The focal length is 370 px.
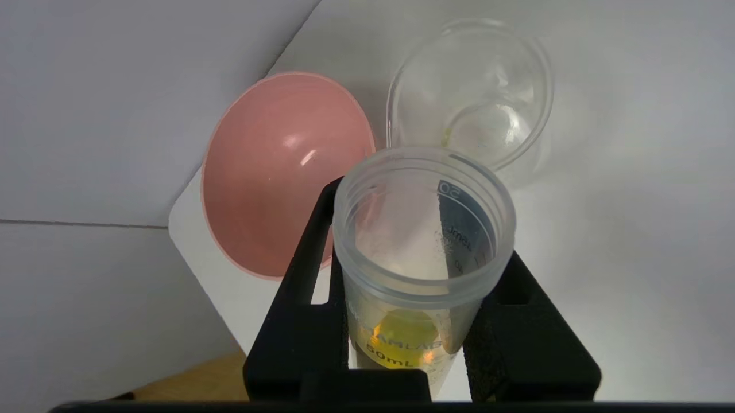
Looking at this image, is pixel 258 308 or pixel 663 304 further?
pixel 258 308

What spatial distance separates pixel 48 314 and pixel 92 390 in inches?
11.40

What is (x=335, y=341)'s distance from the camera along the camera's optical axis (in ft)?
0.23

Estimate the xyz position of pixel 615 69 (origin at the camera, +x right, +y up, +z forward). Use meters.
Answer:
(0.182, 0.097, 0.265)

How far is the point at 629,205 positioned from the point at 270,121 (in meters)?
0.28

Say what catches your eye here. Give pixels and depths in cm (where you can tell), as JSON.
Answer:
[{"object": "clear plastic yellow-bottomed tube", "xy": [422, 252]}, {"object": "glossy pink round bowl", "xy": [281, 167], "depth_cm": 33.8}]

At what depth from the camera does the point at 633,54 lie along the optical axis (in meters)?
0.26

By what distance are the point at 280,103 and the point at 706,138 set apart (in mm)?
297

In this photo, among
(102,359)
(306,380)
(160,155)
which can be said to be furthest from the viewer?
(102,359)

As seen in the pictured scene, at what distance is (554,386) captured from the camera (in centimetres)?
6.4

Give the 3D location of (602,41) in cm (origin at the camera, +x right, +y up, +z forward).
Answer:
(17.6, 12.0, 27.0)

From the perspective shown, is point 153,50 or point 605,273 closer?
point 605,273

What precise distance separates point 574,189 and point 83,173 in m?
0.40

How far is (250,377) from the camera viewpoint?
2.54 inches

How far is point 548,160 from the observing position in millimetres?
276

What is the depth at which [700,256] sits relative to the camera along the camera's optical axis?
23.1 centimetres

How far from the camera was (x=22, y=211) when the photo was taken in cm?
30.6

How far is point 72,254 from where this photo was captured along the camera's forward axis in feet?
1.23
